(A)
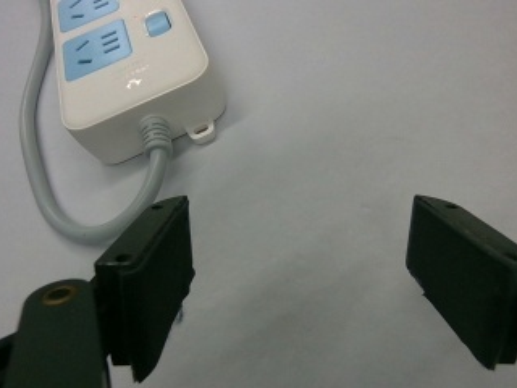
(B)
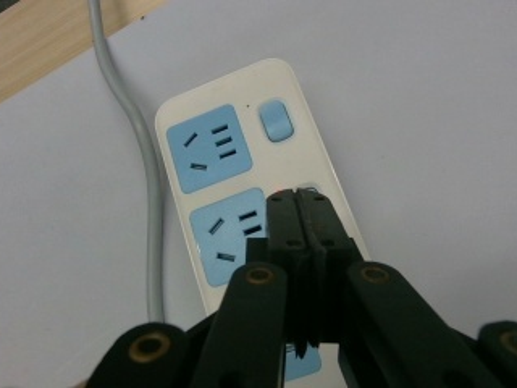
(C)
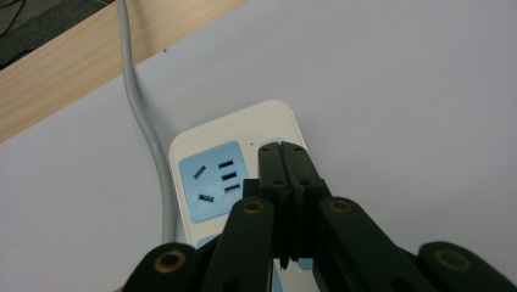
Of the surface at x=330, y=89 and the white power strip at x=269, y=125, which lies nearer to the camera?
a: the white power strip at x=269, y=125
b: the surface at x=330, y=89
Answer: a
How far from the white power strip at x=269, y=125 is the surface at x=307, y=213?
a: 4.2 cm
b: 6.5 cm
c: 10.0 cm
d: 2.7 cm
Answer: b
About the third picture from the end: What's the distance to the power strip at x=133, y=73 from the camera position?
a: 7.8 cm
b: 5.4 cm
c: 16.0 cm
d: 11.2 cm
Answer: c
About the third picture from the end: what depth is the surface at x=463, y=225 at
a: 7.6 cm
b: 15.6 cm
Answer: a
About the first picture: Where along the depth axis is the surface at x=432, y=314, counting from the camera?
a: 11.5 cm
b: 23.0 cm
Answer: a
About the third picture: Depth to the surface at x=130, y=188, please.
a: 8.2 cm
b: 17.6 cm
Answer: b
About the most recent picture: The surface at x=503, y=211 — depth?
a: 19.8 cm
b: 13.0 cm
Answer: b
